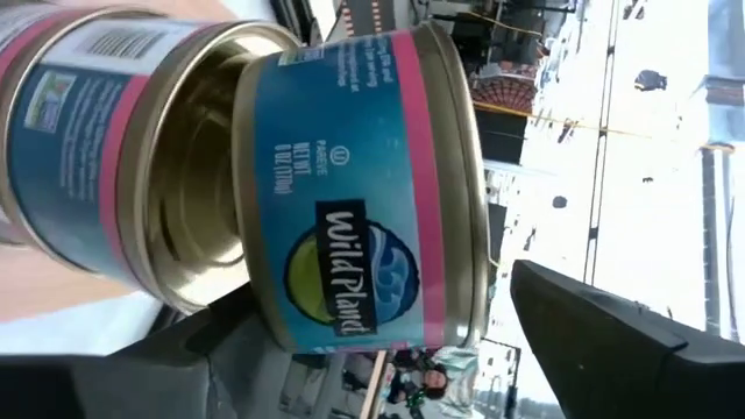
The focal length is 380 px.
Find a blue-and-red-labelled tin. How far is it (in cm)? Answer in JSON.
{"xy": [357, 170], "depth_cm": 6.9}
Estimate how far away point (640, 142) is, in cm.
369.3
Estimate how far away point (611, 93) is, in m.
4.060
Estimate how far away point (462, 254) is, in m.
0.072
